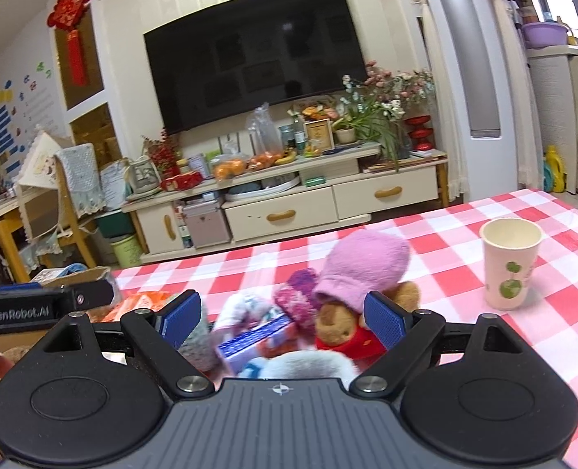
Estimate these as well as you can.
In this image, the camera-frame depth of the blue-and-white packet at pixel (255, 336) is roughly 24.4 centimetres.
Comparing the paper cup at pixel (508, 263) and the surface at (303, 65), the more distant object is the surface at (303, 65).
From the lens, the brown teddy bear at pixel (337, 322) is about 23.1 centimetres away.
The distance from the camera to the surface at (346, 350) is 22.7 centimetres.
